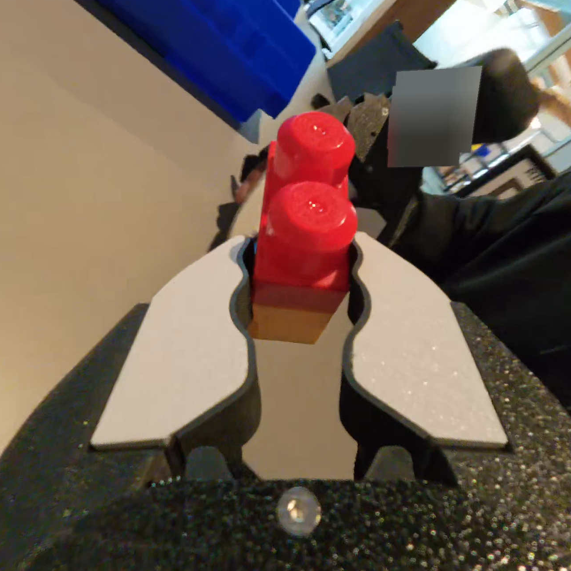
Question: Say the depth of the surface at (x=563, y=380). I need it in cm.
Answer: 28.8

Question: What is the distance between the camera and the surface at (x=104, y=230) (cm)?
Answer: 17.8

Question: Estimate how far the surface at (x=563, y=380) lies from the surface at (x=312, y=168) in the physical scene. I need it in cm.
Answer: 30.6

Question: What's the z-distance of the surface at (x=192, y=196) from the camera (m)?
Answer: 0.240

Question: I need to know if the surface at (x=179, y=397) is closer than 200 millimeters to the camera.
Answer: yes

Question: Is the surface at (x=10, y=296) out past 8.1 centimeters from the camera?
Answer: yes

